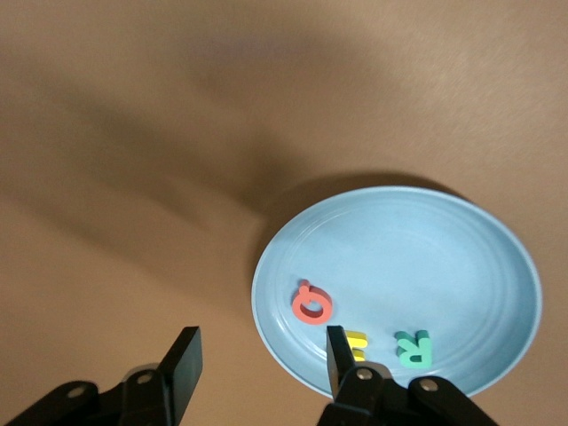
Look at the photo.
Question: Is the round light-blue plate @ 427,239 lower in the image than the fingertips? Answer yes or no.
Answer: No

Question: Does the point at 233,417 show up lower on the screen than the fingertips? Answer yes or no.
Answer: Yes

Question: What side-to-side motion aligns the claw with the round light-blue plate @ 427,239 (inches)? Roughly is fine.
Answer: Right: 4 inches

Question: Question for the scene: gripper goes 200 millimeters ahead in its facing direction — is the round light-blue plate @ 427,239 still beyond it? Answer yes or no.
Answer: No

